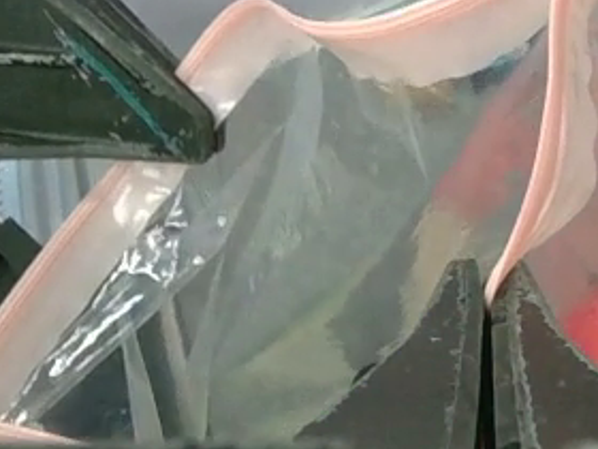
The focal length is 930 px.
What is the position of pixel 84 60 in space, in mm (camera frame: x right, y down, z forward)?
(-47, -37, 223)

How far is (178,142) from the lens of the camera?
0.745 feet

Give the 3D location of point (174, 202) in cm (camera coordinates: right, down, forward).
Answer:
(-2.8, -0.6, 23.2)

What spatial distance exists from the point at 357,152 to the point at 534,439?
13.4cm

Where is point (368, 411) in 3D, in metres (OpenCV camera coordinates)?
(0.007, 0.017, 0.088)

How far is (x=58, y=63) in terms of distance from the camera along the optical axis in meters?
0.224

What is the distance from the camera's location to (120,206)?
0.235 meters

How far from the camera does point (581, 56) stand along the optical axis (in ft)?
0.452

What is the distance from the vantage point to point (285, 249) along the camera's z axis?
228mm

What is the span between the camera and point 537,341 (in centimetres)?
10.4

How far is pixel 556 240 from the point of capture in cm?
13.7

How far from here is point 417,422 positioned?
0.084m

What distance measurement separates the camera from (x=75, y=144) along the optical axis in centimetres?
23.2
